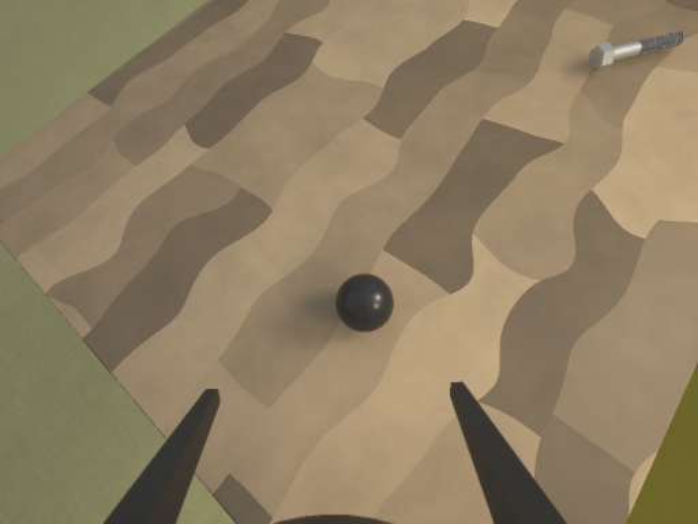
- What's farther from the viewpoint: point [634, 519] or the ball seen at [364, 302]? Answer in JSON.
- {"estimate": "point [634, 519]"}
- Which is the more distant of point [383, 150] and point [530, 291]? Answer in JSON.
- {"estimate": "point [383, 150]"}
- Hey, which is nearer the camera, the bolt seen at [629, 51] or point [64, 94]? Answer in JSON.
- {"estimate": "bolt seen at [629, 51]"}
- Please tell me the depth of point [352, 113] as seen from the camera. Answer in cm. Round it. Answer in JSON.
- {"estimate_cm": 35}
